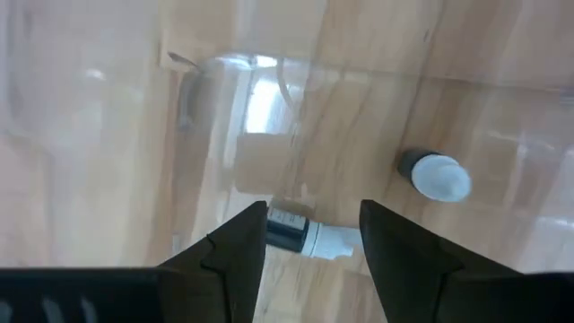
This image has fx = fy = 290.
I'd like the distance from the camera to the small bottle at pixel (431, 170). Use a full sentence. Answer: The distance between the lens and the small bottle at pixel (431, 170) is 11.5 cm.
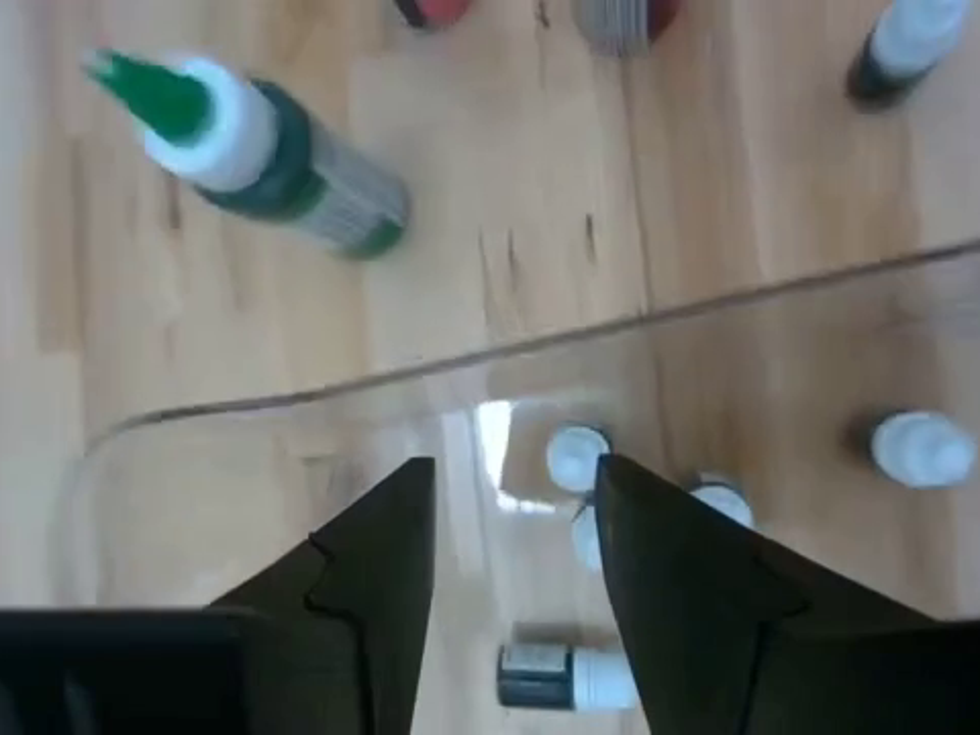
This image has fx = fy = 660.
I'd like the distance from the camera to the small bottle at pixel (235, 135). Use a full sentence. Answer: The distance between the lens and the small bottle at pixel (235, 135) is 14.8 cm.
